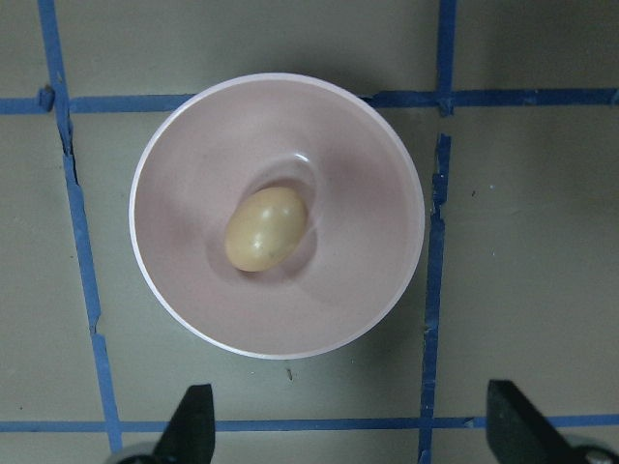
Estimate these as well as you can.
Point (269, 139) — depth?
26.9cm
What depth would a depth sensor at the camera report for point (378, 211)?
25.8cm
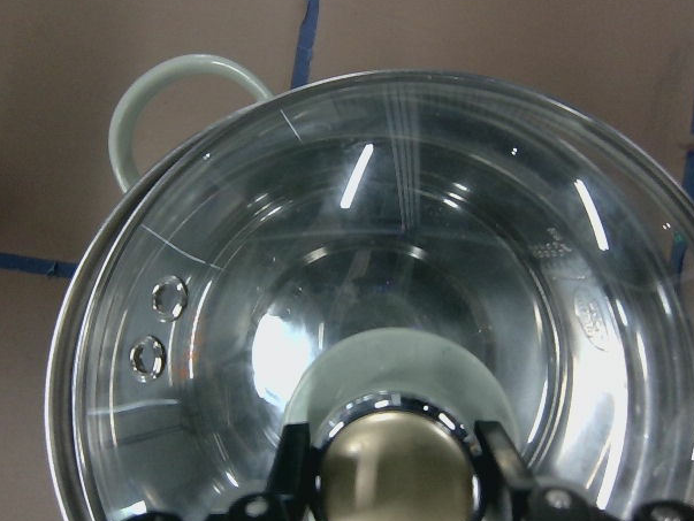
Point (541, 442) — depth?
24.1cm
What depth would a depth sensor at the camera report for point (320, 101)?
20.0cm
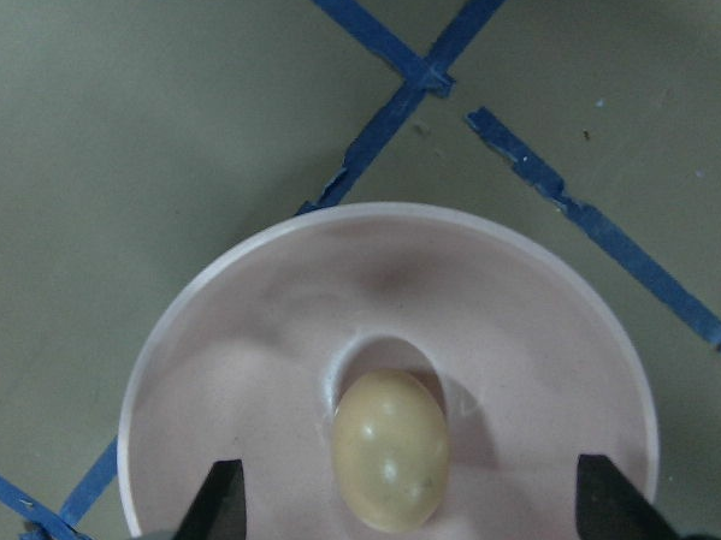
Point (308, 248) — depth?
17.2cm
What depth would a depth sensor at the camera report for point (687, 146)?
20.5cm
